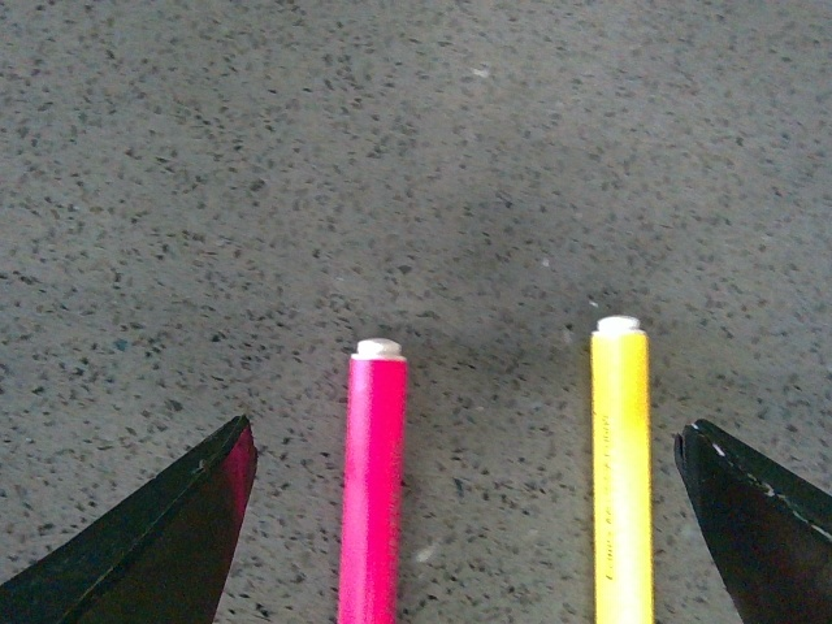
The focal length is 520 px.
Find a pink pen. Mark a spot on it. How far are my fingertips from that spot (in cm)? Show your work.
Where the fingertips would meet: pixel (457, 434), depth: about 10.0 cm
Pink pen: pixel (377, 367), depth: about 14.1 cm
Forward = object depth - fingertip depth = 14.1 - 10.0 = 4.1 cm
Right of the fingertips: about -1.8 cm
Down from the fingertips: about -0.9 cm
Straight-line distance = sqrt(forward^2 + right^2 + down^2) = sqrt(4.1^2 + (-1.8)^2 + (-0.9)^2) = 4.6 cm
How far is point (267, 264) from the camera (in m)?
0.156
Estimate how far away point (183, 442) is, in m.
0.149
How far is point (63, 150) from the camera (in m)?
0.156
